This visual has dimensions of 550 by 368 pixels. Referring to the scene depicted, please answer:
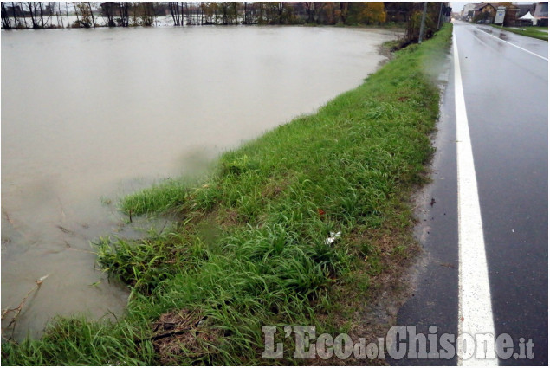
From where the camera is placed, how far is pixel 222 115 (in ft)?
28.1

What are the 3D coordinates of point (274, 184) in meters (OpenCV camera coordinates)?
(-0.01, 0.00, 4.30)

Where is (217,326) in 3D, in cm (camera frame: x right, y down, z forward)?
(-33, 82, 229)

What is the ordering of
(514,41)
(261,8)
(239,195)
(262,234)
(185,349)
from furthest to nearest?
(261,8) → (514,41) → (239,195) → (262,234) → (185,349)

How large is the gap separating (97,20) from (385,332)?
134 feet

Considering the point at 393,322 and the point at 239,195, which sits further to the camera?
the point at 239,195

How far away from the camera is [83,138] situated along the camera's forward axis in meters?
7.22

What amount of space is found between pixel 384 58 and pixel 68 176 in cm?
1637

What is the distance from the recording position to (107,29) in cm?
3366

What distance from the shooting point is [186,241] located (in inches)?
144

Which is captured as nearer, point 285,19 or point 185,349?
point 185,349

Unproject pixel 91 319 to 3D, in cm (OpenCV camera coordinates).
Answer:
(-134, 99, 291)

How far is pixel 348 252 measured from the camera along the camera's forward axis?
290 cm

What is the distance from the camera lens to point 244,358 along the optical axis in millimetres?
2168

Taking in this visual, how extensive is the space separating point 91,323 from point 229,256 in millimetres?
1040

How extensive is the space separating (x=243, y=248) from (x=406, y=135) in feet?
9.99

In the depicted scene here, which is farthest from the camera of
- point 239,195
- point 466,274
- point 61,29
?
point 61,29

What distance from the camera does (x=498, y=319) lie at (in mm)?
2316

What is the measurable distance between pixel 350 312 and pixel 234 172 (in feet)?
9.49

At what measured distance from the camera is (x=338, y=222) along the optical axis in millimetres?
3316

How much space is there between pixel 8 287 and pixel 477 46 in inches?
878

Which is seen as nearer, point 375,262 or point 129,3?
point 375,262

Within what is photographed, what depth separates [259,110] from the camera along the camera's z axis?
898 cm
